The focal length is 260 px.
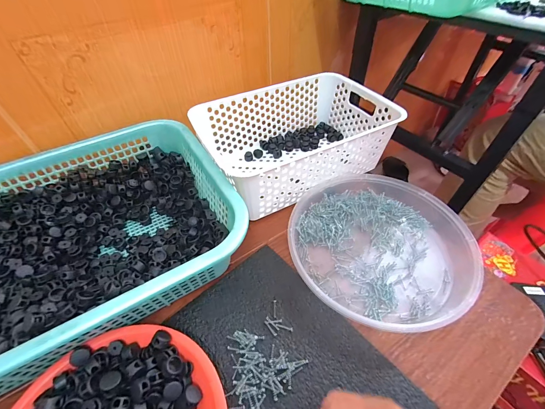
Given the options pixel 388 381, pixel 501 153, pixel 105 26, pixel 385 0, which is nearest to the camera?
pixel 388 381

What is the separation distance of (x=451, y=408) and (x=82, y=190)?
538 millimetres

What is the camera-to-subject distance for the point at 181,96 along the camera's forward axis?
490 millimetres

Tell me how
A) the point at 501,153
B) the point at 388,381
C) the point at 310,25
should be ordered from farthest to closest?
the point at 310,25 > the point at 501,153 > the point at 388,381

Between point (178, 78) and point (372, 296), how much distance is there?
1.554ft

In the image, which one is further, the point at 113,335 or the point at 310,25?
the point at 310,25

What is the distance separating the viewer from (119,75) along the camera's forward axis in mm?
414

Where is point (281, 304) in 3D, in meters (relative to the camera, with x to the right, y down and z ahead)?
(0.011, 0.121, 0.314)

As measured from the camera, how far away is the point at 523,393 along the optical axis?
1.155ft

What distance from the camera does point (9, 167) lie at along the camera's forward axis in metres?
0.363

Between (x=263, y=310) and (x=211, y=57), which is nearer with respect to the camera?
(x=263, y=310)

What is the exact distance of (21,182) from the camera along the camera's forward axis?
0.375 metres

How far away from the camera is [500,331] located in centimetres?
30.4

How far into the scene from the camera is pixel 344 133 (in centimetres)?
54.2

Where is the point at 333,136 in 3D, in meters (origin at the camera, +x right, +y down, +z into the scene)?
(0.129, -0.143, 0.543)

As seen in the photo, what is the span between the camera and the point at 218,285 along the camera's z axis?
33.3cm

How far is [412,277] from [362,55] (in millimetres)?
502

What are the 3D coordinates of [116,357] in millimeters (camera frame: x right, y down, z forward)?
(-156, 153, 259)

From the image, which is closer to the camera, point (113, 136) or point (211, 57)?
point (113, 136)

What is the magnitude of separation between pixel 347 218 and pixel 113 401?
34.3cm

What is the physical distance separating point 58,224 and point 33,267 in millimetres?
64

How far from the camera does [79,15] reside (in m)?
0.345

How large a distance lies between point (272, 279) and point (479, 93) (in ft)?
1.720
